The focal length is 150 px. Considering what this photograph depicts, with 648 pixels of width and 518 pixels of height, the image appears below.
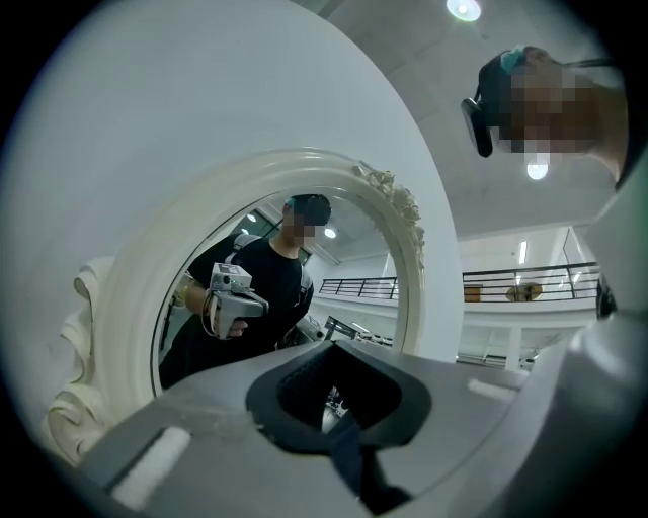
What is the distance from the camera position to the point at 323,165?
0.199 metres

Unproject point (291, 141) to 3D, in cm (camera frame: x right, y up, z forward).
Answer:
(-4.9, 16.5, 17.4)

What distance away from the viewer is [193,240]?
0.118 metres

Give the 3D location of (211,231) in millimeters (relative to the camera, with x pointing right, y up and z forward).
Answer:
(-120, 31, 134)

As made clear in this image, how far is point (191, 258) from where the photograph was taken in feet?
0.424

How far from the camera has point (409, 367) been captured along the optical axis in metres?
0.060

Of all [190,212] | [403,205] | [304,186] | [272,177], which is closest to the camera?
[190,212]

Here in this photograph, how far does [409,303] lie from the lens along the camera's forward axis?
0.363 meters

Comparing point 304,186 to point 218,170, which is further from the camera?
point 304,186

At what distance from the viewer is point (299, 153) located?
17.5 cm

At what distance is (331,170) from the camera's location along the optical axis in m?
0.209

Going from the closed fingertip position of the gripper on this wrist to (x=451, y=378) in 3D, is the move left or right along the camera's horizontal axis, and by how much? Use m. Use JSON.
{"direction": "right", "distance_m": 0.044}

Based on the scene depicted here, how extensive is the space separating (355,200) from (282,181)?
182 millimetres

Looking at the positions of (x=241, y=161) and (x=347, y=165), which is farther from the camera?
(x=347, y=165)

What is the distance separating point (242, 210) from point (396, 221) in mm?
309

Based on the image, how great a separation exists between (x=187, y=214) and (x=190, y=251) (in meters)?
0.038

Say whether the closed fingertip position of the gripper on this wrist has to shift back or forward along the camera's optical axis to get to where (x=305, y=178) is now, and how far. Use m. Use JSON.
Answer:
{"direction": "forward", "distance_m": 0.079}

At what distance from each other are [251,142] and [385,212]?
0.285 m

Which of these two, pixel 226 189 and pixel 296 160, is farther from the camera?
pixel 296 160

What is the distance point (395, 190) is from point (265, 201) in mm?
260

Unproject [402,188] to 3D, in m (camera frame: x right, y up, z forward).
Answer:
(0.167, 0.162, 0.300)

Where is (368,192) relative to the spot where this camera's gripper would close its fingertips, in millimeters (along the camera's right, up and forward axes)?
(70, 186, 164)

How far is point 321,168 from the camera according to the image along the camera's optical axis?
0.646ft

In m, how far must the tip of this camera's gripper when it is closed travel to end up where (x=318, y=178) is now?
0.198

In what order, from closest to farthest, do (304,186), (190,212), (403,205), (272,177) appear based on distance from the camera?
(190,212) → (272,177) → (304,186) → (403,205)

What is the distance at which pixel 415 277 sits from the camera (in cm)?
35.9

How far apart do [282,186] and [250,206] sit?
0.156 ft
